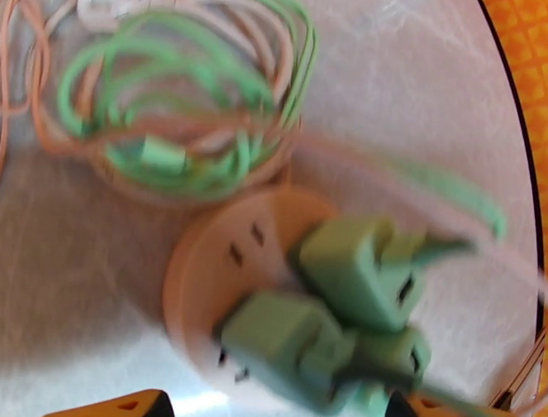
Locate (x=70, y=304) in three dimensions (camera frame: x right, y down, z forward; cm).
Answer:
(-8.7, 3.9, 12.5)

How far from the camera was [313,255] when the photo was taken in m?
0.116

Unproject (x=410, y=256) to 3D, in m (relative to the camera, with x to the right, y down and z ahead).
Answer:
(0.039, 0.014, 0.094)

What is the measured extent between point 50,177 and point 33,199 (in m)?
0.012

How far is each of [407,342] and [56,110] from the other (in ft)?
0.574

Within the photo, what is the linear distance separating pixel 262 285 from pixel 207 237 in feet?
0.085

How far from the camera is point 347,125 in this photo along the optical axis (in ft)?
0.712

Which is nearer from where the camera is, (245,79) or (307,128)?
(245,79)

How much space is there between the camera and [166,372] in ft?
0.467

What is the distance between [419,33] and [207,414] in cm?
35.8

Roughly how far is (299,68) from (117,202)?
0.126m

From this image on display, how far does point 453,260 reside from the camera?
270 mm

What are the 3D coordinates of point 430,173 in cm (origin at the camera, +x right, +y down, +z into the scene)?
(12.7, -3.0, 26.2)

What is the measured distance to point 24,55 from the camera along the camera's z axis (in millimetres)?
119

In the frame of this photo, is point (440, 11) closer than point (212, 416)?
No

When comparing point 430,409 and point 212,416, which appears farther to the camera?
point 212,416

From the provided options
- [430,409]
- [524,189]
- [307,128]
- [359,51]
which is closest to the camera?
[430,409]

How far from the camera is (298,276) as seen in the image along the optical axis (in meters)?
0.128

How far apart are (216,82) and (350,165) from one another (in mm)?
97

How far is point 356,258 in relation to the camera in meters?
0.101

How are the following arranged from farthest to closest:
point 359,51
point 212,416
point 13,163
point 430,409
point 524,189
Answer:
point 524,189
point 359,51
point 212,416
point 13,163
point 430,409

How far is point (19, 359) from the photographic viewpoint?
107 millimetres

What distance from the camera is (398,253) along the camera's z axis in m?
0.098
